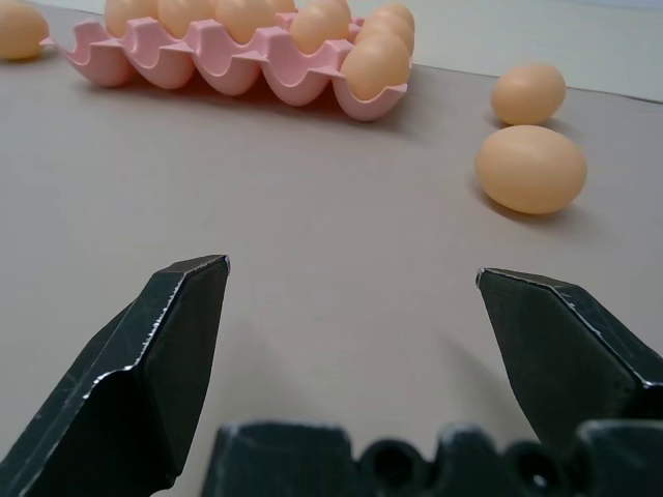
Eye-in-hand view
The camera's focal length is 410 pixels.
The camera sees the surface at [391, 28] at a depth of 26.4 cm.
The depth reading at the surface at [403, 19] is 28.5 cm.
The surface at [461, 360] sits 11.9 cm from the camera.
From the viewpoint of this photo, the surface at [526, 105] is 24.1 cm away.
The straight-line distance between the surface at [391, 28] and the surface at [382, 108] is 6.6 cm.
